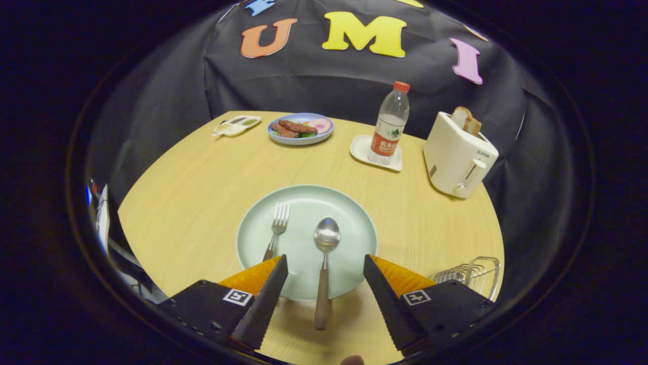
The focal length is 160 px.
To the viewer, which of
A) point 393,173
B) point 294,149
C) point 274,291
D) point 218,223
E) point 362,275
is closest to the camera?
point 274,291

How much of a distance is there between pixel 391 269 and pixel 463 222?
288 mm

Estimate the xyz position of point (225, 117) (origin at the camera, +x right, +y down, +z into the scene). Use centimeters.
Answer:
(-49.8, -37.2, 60.2)

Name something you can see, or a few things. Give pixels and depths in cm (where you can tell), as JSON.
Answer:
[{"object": "wire cutlery holder", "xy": [471, 276]}, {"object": "spoon", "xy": [324, 263], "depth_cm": 19.6}, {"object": "plate", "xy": [354, 228], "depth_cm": 24.4}]

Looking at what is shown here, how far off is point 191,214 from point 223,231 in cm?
10.2

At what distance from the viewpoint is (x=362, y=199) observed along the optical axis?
300mm

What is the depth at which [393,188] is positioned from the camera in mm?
328

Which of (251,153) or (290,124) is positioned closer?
(251,153)

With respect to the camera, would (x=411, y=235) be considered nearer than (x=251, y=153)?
Yes

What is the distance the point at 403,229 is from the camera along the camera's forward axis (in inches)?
9.87

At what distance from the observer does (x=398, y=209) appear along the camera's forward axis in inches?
11.22

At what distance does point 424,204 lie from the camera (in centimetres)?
29.8

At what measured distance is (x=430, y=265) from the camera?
7.61 inches

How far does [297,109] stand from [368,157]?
1.621 ft

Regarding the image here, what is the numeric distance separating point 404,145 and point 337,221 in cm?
39.8

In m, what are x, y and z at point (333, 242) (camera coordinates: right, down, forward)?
(0.007, 0.094, 0.220)

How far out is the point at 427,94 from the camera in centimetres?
46.7

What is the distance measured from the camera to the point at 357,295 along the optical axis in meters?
0.166
